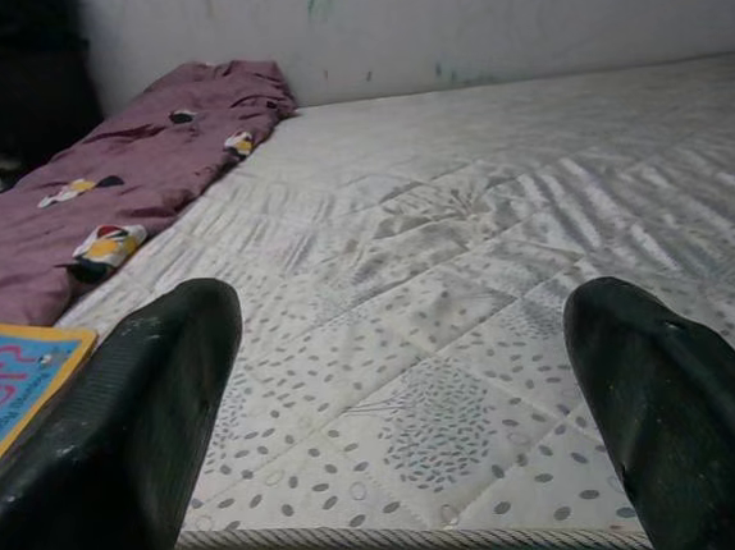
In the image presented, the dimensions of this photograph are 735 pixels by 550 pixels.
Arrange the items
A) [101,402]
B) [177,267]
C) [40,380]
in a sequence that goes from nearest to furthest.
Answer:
[101,402] → [40,380] → [177,267]

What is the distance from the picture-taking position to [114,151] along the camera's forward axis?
102.2 cm

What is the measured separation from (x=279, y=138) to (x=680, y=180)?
0.758 meters

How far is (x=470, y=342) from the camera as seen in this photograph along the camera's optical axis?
0.362m

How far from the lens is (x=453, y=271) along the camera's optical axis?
0.461 m

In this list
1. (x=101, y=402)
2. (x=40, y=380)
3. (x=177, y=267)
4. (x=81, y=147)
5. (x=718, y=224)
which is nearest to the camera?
(x=101, y=402)

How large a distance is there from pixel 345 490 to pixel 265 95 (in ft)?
3.742

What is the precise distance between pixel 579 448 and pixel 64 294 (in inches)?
19.18

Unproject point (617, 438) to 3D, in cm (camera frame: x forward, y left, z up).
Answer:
(8.3, -4.0, -2.6)

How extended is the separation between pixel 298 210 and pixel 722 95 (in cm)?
79.8

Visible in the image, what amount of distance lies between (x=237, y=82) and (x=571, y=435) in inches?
48.54

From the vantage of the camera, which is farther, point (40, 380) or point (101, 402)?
point (40, 380)

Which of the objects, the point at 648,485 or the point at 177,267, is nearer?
the point at 648,485

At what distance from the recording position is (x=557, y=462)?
262mm

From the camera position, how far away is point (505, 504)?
24.5cm

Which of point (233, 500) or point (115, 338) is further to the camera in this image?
point (233, 500)

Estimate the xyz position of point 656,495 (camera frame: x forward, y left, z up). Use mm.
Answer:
(73, -41, -32)

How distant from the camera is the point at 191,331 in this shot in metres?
0.078

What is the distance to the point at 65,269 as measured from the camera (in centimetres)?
53.6

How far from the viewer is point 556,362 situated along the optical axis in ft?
1.078

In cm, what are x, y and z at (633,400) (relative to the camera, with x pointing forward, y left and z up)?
(7.7, -4.0, -1.9)

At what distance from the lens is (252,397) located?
346mm
